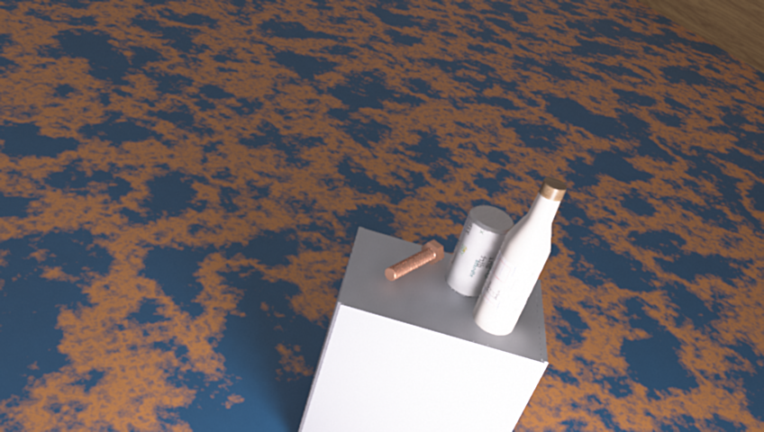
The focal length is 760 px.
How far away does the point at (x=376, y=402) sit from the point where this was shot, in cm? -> 109.1 centimetres.
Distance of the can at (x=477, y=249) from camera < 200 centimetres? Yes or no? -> Yes.
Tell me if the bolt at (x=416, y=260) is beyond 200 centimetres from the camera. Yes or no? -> No.
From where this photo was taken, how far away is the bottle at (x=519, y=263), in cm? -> 97.4 centimetres.
